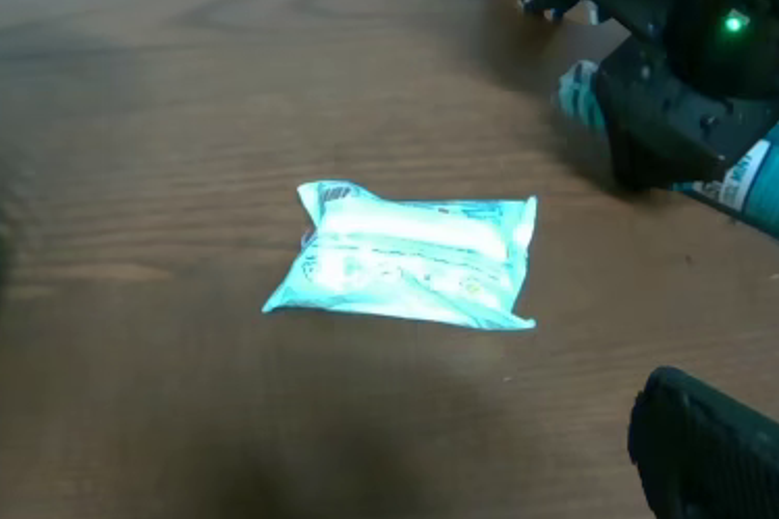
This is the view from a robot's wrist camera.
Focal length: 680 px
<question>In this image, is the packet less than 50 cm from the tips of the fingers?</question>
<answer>Yep.</answer>
